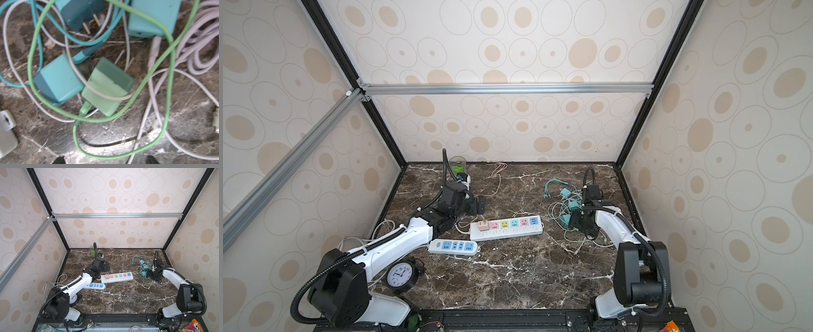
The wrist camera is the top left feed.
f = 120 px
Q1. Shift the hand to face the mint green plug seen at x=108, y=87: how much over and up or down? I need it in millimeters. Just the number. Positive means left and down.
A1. [-2, -42]

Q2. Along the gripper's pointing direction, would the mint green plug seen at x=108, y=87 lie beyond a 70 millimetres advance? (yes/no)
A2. No.

